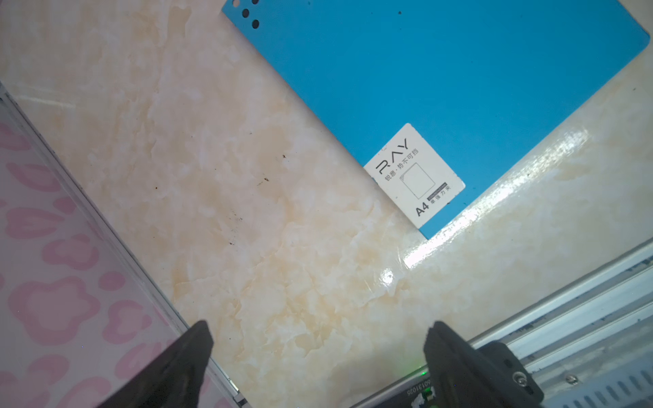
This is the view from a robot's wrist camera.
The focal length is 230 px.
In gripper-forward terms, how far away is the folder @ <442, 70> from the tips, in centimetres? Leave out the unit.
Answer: 18.1
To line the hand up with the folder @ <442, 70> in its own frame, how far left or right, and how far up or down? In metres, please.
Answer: 0.119 right, then 0.096 up
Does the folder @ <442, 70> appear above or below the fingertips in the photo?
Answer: above
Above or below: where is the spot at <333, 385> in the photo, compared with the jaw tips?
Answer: below
